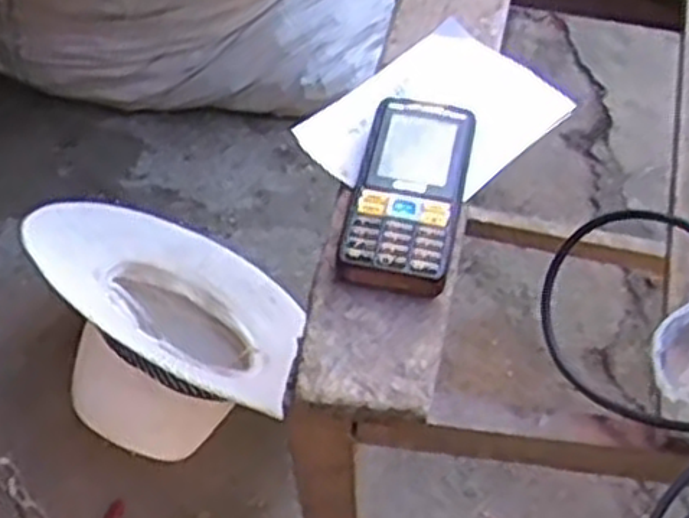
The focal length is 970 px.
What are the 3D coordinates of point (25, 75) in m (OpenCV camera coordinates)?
(-0.379, -0.217, 1.145)

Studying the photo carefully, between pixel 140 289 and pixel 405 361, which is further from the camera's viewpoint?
pixel 140 289

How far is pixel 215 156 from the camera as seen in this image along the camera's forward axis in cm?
114.1

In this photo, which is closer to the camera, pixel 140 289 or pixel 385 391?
pixel 385 391

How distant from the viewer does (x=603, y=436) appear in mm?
473

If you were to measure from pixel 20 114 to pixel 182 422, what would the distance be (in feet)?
1.782

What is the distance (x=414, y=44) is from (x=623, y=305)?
0.507 meters

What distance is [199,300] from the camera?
0.972m

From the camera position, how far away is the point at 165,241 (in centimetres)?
99.5

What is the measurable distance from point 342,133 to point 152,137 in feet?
2.146

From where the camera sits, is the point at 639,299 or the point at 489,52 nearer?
the point at 489,52

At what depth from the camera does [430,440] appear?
48.7cm

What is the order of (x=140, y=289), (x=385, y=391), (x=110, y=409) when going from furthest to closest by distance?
1. (x=140, y=289)
2. (x=110, y=409)
3. (x=385, y=391)

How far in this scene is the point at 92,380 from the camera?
2.790 ft

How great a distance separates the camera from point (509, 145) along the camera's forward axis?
62.0 cm

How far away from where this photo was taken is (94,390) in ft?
2.794

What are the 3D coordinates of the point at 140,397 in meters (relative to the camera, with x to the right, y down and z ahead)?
(-0.182, 0.124, 0.858)

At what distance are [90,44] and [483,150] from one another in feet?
1.971

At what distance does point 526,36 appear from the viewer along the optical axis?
120.4 cm

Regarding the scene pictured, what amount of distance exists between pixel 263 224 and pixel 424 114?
548 mm

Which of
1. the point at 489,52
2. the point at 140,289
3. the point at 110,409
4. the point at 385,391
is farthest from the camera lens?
the point at 140,289

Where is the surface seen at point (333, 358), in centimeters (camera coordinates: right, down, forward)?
(-0.5, 5.0, 48.4)

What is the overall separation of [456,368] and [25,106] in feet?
2.105
